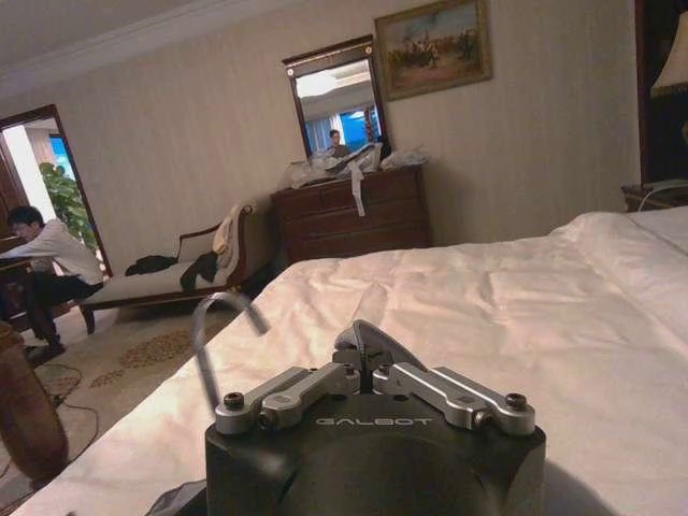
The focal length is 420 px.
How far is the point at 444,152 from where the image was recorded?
11.275 feet

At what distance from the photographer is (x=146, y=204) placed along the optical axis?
416.3 centimetres

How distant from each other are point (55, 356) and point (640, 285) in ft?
12.809

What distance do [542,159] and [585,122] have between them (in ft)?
1.288

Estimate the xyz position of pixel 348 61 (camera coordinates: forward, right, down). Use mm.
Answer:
(3352, 79, -1596)

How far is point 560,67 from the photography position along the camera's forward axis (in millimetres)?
3100

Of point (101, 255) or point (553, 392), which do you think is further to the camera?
point (101, 255)

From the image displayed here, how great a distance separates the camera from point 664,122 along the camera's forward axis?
9.408 ft

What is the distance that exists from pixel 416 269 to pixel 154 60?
3.516 meters

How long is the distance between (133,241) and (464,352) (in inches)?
166.09

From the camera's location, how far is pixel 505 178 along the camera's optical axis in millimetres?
3390

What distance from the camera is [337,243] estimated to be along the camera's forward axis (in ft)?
10.844

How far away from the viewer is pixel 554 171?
10.825ft

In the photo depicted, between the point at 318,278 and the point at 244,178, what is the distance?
255.8cm

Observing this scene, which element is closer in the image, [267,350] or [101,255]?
[267,350]

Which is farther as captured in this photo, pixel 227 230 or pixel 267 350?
pixel 227 230

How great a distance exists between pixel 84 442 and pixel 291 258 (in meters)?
1.874

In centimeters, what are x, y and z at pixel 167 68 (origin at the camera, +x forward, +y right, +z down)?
(374.7, -154.1, -173.2)

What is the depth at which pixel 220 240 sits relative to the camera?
3296 millimetres

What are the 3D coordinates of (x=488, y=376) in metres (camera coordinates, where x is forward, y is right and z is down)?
(0.720, 0.257, 0.199)

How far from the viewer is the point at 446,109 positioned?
3.344m

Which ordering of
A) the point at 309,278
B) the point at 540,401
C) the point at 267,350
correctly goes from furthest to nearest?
the point at 309,278 → the point at 267,350 → the point at 540,401

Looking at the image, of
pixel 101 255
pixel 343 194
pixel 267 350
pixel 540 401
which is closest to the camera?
pixel 540 401
